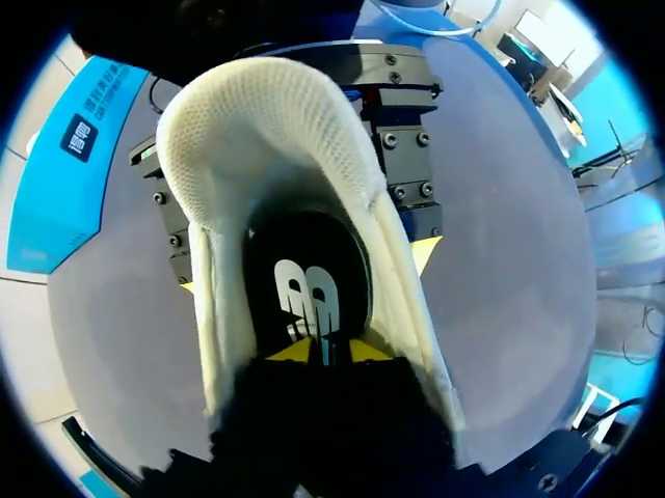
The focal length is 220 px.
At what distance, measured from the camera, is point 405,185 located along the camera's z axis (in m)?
0.076

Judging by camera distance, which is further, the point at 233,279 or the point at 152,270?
the point at 152,270

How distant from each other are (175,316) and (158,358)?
50 mm

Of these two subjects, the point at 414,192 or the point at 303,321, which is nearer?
the point at 414,192

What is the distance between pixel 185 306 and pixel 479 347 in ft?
0.754

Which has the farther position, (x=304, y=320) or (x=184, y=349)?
(x=184, y=349)

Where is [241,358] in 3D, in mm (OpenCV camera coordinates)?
(-33, 38, 69)

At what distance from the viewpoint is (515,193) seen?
149 millimetres

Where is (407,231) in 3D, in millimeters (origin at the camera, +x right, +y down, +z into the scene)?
(29, -8, 79)

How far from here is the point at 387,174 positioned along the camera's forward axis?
0.074 metres

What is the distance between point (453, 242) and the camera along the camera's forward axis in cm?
14.3

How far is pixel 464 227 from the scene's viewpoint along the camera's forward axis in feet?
0.475

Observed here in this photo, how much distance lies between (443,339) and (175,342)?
206 mm

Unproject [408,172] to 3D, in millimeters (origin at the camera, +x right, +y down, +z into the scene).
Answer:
(29, -30, 74)

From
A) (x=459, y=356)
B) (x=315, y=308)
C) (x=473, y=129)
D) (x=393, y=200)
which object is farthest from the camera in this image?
(x=473, y=129)

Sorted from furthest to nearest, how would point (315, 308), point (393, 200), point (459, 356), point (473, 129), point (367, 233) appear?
1. point (473, 129)
2. point (459, 356)
3. point (315, 308)
4. point (393, 200)
5. point (367, 233)

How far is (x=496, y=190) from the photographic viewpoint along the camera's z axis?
14.9 cm

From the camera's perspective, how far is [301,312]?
9.8 cm

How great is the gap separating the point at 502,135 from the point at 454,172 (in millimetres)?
108

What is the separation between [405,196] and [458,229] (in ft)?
0.313

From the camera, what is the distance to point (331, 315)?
0.324 ft

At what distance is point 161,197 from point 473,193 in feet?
0.674

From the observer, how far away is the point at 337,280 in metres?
0.097
